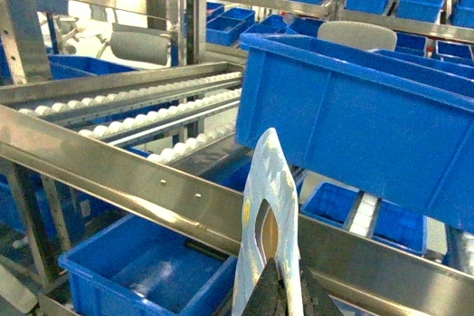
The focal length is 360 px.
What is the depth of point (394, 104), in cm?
49.0
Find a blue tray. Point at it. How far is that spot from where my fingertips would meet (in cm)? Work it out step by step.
Where the fingertips would meet: at (284, 265), depth ≈ 10.1 cm
Blue tray: at (131, 263), depth ≈ 108.1 cm
Forward = object depth - fingertip depth = 108.1 - 10.1 = 98.0 cm
Right of the fingertips ≈ -37.0 cm
Down from the fingertips ≈ 21.7 cm
Distance = √(forward² + right² + down²) = √(98.0² + (-37.0)² + 21.7²) = 107.0 cm
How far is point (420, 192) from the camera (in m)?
0.525
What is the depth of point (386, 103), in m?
0.493
